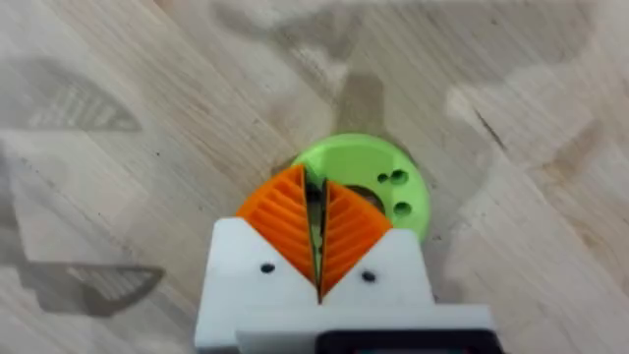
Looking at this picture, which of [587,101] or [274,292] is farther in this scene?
[587,101]

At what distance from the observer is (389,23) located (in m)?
0.197

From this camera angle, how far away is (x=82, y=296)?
0.850 feet

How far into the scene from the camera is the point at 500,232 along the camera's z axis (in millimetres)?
226

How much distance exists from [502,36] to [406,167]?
89 millimetres

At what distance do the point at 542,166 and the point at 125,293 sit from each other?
11.35 inches

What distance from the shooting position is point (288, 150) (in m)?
0.220

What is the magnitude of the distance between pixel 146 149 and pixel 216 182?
0.048 meters

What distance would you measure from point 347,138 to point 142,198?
14.0cm

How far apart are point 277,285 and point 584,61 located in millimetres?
201

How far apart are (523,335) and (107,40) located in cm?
32.5

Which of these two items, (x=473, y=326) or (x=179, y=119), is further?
(x=179, y=119)

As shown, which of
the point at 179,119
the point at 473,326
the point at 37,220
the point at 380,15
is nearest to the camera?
the point at 473,326

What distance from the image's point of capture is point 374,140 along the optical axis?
0.652 ft

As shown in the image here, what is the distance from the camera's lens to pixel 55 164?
232 millimetres

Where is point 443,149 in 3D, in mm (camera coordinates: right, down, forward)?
(74, -13, 214)

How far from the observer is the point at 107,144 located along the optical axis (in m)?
0.226

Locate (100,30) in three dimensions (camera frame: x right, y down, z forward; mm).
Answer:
(-126, -82, 208)

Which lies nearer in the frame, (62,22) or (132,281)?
(62,22)

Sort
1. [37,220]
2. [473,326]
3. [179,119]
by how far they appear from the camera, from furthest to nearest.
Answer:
[37,220], [179,119], [473,326]

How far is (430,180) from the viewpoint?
21.9cm

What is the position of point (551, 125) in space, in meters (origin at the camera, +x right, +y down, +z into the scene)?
(0.134, -0.027, 0.206)

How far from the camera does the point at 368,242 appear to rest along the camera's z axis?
15.7 cm
